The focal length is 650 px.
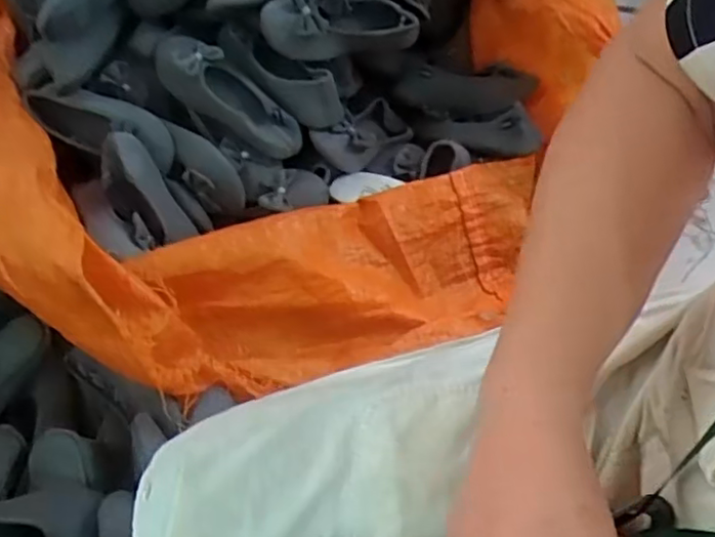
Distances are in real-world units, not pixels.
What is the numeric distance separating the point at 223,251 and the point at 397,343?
0.249m

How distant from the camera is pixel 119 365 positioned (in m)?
0.718

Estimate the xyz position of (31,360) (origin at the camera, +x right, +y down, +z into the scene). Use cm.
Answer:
(-41.8, 11.7, 83.4)

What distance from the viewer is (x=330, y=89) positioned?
95.5cm

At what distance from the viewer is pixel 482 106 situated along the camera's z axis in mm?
1088

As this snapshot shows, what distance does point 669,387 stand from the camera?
1.095 ft

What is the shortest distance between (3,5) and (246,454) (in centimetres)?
124.4

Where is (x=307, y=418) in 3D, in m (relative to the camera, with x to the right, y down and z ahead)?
(-0.029, 0.089, 0.384)

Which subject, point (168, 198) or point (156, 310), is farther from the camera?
point (168, 198)

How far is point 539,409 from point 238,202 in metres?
0.741

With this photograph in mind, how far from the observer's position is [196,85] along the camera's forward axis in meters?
0.941

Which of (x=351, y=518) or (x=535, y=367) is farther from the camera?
(x=351, y=518)

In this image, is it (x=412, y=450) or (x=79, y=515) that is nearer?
(x=412, y=450)

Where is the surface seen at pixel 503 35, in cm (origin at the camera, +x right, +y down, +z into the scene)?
(27.6, -44.1, 123.1)

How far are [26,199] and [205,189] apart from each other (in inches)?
10.29

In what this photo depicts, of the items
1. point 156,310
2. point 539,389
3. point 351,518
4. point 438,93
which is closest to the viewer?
point 539,389

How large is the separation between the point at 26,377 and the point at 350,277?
0.434 m

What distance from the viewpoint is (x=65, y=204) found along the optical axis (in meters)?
0.775

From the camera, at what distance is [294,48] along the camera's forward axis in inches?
37.11

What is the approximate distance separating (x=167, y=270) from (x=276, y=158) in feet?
0.848

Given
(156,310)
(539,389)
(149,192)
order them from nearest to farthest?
(539,389) < (156,310) < (149,192)

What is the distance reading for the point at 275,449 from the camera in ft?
1.210

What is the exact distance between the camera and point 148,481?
40.4cm
